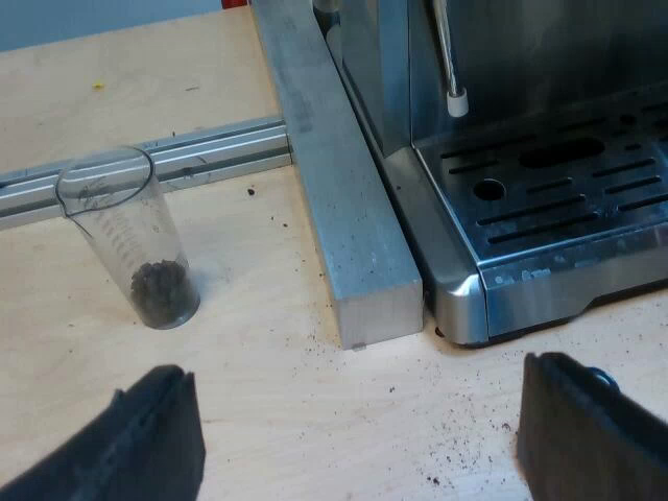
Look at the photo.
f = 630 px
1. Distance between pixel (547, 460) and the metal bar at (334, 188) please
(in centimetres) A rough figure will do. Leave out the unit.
31
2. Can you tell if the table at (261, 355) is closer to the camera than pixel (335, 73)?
Yes
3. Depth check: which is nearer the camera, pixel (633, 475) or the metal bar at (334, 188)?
pixel (633, 475)
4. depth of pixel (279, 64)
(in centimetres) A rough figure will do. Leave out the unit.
51
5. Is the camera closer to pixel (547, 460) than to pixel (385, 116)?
Yes
